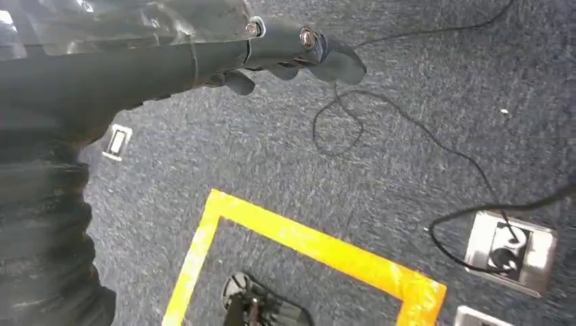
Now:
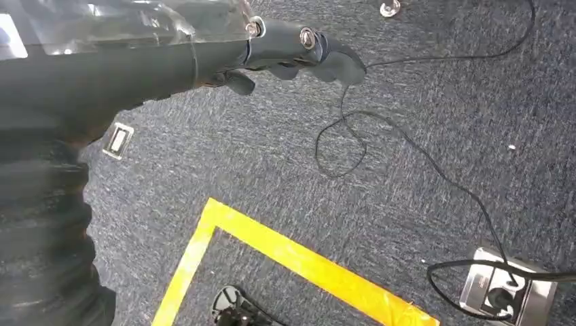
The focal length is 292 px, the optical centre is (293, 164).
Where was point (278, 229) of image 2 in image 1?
[281, 212]
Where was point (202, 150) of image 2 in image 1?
[201, 143]
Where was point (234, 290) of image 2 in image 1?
[243, 275]
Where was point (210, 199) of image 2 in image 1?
[212, 190]
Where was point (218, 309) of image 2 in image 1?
[228, 295]
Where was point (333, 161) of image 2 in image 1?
[331, 142]
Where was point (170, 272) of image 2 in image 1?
[179, 265]
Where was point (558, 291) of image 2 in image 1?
[559, 246]
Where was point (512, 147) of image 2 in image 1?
[504, 111]
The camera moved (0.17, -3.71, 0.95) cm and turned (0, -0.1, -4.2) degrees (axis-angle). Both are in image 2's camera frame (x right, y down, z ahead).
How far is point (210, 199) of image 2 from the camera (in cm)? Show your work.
Same point in image 1: (212, 190)
Lens distortion: small
With the camera's turn undone = (212, 190) rotated by (0, 0.1, 4.2) degrees = (211, 184)
Disparity in y = 184 − 199 = -15 px
Pixels from centre = 184 − 164 = 20 px
Depth = (focal length × move down − pixels from centre × move ahead) ÷ disparity = (292 × (-3.71) − 20 × 0.95) ÷ (-15) = (-1083.32 − 19) ÷ (-15) = -1102.32 ÷ (-15) = 73.5 cm
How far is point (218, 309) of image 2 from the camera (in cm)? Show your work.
Same point in image 1: (228, 295)
Lens distortion: small
With the camera's turn undone = (228, 295) rotated by (0, 0.1, 4.2) degrees = (219, 290)
Disparity in y = 290 − 309 = -19 px
Pixels from centre = 290 − 164 = 126 px
Depth = (focal length × move down − pixels from centre × move ahead) ÷ disparity = (292 × (-3.71) − 126 × 0.95) ÷ (-19) = (-1083.32 − 119.7) ÷ (-19) = -1203.02 ÷ (-19) = 63.3 cm
